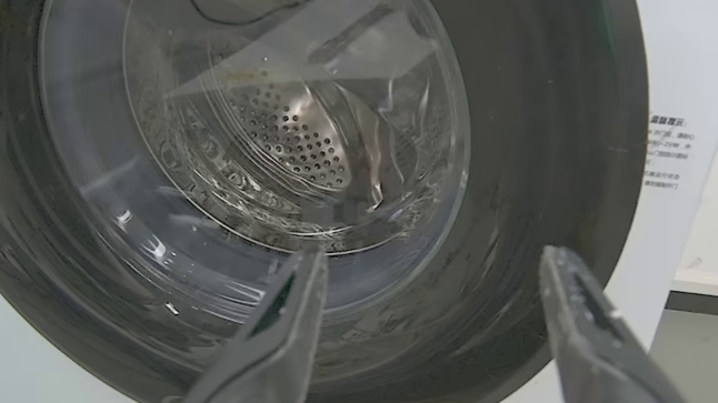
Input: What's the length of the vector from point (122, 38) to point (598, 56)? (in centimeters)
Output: 32.3 cm
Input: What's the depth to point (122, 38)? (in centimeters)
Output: 41.4 cm
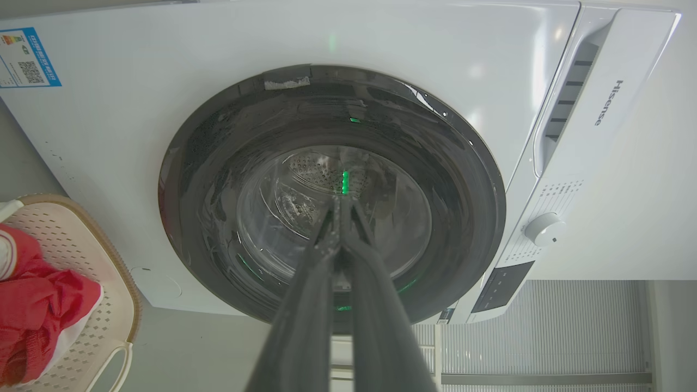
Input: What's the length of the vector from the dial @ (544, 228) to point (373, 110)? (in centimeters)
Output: 36.8 cm
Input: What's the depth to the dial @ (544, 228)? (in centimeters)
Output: 43.9 cm
